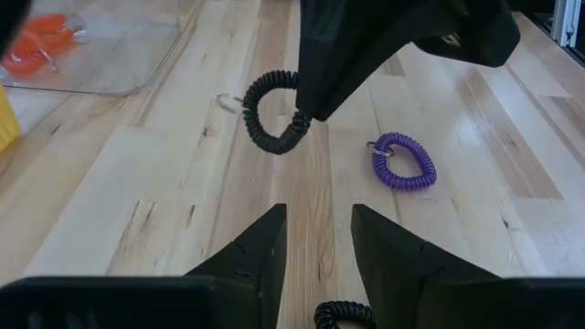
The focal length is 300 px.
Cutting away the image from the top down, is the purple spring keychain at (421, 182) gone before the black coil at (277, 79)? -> No.
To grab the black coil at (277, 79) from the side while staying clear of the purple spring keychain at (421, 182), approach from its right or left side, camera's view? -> Left.
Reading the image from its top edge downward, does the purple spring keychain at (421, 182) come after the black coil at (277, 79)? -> Yes.
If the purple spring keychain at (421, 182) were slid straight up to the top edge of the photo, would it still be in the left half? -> No.
